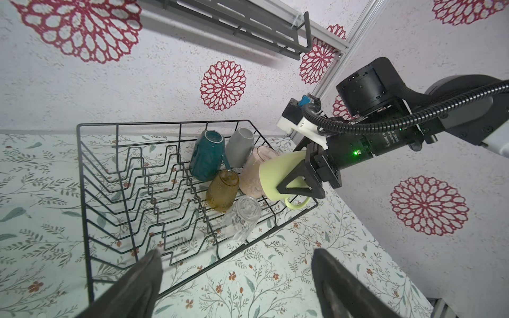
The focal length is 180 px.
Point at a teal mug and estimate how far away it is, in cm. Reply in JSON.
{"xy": [209, 155], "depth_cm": 42.5}
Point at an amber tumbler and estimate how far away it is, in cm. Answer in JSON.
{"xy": [223, 188], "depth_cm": 40.2}
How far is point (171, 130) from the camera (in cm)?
58.1
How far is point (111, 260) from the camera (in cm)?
30.9
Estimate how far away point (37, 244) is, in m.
0.29
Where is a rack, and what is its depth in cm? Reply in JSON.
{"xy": [145, 210], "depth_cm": 38.6}
